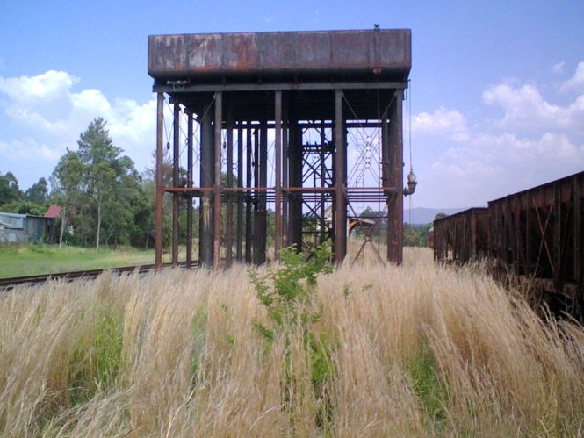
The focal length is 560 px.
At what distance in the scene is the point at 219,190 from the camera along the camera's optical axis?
20.3 m

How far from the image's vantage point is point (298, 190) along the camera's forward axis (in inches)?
818

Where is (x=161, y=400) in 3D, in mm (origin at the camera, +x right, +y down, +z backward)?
(-848, 1177, -3617)

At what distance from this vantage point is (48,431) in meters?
3.27

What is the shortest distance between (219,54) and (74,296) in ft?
48.6

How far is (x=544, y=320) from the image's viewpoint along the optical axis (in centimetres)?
899

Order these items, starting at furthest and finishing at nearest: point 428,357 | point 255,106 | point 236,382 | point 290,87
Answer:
point 255,106
point 290,87
point 428,357
point 236,382

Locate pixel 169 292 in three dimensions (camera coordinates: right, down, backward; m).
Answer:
(-1.55, 0.93, -7.02)

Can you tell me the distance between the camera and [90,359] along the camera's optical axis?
5.07 m

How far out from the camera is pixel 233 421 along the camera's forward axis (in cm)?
317

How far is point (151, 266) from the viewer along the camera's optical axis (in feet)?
84.8

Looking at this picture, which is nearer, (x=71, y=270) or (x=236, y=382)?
(x=236, y=382)

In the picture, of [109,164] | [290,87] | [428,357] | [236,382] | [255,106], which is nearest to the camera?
[236,382]

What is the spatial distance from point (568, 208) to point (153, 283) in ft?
22.2

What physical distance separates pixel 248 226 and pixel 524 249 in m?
15.4

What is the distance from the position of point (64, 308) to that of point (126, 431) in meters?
2.69

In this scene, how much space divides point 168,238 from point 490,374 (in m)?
58.6

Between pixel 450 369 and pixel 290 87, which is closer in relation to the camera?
pixel 450 369

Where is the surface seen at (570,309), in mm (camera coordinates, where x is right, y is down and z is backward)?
(4168, 1354, -8396)

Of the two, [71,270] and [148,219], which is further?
[148,219]

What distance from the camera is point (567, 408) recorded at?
4.26 metres

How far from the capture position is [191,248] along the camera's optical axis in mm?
22290

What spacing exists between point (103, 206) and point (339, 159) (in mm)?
41001
